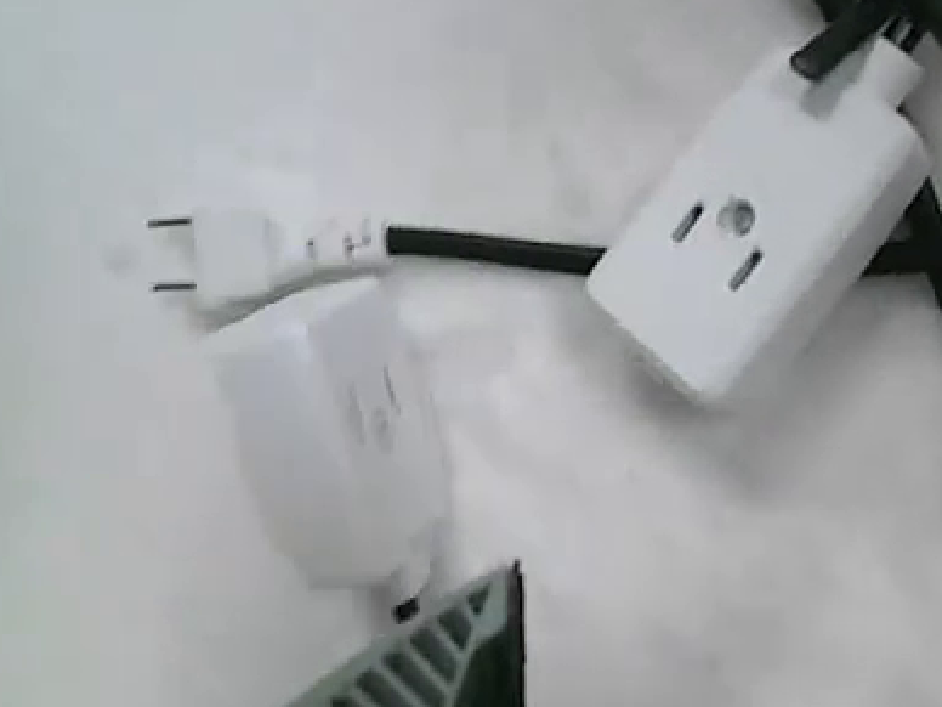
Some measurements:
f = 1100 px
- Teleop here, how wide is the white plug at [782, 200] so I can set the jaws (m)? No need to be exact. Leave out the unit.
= 0.03
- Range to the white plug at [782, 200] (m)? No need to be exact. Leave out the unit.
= 0.15
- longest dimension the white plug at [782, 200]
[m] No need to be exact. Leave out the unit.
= 0.05
